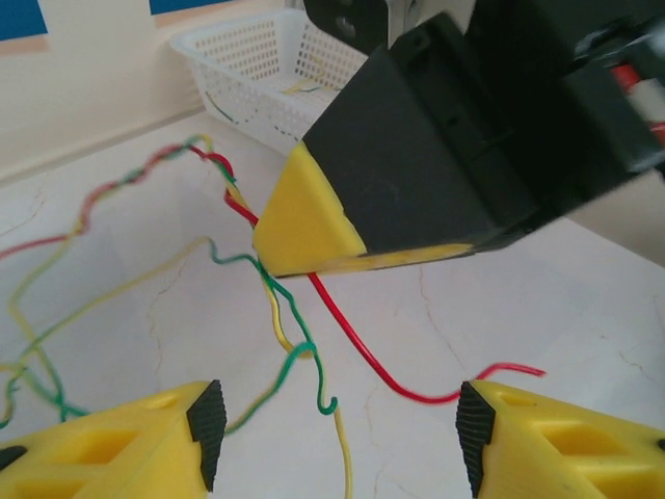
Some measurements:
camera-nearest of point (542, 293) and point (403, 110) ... Point (403, 110)
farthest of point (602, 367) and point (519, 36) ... Point (602, 367)
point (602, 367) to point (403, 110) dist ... 0.411m
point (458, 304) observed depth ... 0.424m
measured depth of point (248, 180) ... 0.509m
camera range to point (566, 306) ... 0.445m
